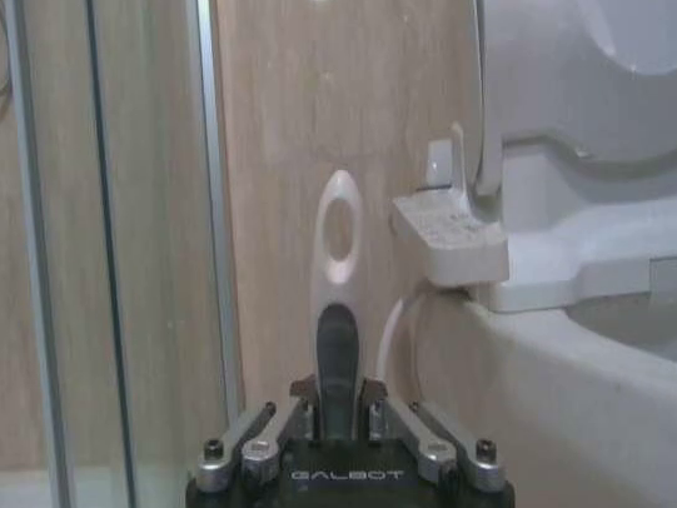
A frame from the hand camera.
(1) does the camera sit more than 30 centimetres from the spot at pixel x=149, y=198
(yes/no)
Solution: yes
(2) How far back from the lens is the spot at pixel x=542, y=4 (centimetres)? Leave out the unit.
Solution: 44.4
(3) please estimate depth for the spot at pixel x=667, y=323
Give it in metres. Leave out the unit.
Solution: 0.439
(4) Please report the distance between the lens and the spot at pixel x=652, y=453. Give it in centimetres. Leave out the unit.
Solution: 25.1
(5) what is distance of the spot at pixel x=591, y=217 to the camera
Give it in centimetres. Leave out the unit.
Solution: 48.2
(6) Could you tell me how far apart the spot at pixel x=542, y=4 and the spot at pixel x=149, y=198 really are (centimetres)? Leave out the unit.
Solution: 53.6
